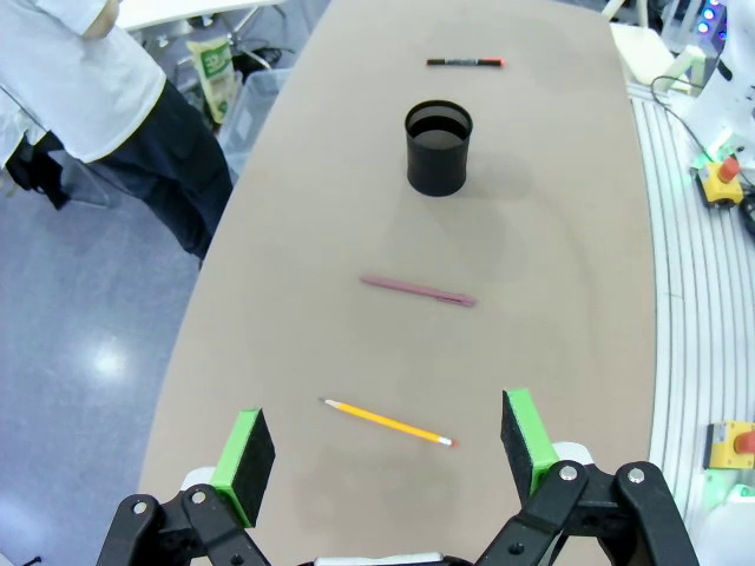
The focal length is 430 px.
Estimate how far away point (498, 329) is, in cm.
48.9
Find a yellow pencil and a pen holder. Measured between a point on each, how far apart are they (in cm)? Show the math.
Yellow pencil: pixel (339, 406), depth: about 46.7 cm
Pen holder: pixel (439, 126), depth: about 52.3 cm
Offset in the image plane: about 36.3 cm
Depth offset = 52.3 - 46.7 = 5.6 cm
Straight-line distance = sqrt(offset in the image plane^2 + depth offset^2) = sqrt(36.3^2 + 5.6^2) = 36.7 cm
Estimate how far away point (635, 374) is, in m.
0.450
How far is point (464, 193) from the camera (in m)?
0.559
